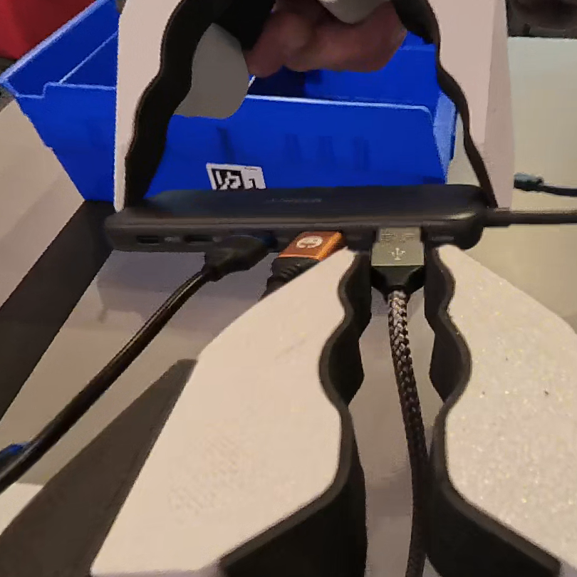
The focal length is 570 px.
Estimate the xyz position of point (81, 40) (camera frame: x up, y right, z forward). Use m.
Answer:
(0.189, -0.151, 0.482)

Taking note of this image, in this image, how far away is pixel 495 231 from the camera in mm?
403

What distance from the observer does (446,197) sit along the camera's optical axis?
0.541ft

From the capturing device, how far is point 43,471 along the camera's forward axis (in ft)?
1.051

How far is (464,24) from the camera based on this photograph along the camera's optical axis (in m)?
0.163

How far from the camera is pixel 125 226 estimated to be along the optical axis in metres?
0.192

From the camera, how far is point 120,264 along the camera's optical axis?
1.409 feet

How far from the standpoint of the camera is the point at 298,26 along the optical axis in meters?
0.234

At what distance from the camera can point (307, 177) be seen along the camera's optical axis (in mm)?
404

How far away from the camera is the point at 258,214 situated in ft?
0.583
